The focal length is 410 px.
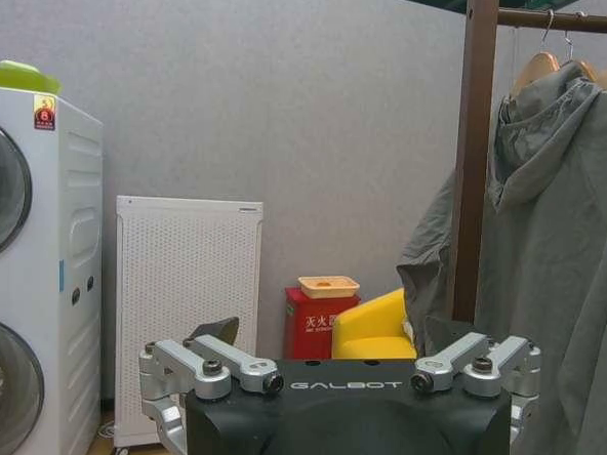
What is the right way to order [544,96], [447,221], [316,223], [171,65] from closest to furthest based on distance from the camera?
[544,96]
[447,221]
[171,65]
[316,223]

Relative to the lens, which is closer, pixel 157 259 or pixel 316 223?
pixel 157 259

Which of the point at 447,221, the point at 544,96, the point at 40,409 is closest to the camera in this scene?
the point at 544,96

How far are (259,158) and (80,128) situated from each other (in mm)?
857

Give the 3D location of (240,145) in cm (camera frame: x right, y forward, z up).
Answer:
(-31.2, 203.3, 41.0)

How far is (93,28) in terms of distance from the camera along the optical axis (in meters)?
1.791

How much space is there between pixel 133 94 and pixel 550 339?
189.7 centimetres

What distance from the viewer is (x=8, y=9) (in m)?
1.694

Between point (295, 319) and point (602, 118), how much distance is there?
1651mm

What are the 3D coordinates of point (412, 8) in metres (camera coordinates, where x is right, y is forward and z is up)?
(0.595, 2.188, 1.191)

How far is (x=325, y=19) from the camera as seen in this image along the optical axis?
6.881 feet

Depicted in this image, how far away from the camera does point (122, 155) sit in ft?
6.156

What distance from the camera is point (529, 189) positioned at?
21.17 inches

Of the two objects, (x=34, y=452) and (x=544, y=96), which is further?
(x=34, y=452)

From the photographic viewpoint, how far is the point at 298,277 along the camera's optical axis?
2.192 meters

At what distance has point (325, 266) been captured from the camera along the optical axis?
7.347 ft

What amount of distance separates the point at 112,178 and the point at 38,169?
0.689 m

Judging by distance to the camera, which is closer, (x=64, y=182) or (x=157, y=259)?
(x=64, y=182)

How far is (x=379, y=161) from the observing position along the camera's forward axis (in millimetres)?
2272

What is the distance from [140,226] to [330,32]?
1388 millimetres

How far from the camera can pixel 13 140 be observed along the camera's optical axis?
116.4cm

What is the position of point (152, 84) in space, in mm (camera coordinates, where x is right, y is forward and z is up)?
(-697, 1885, 660)

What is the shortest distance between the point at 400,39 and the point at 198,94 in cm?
115.3
